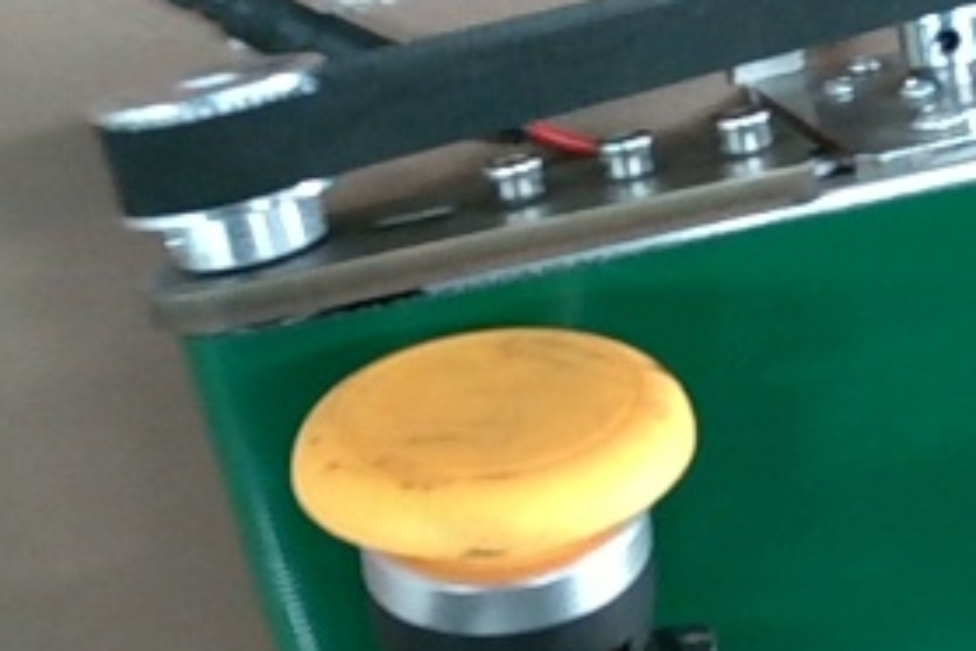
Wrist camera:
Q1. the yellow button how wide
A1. I'd put it at 3.7 centimetres.

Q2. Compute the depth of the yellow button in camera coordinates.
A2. I'd estimate 12.3 centimetres.

